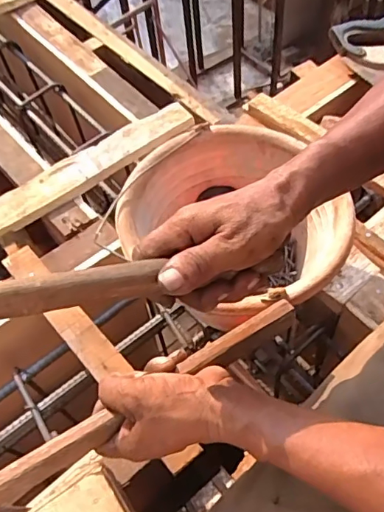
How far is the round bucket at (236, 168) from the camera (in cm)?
59.3
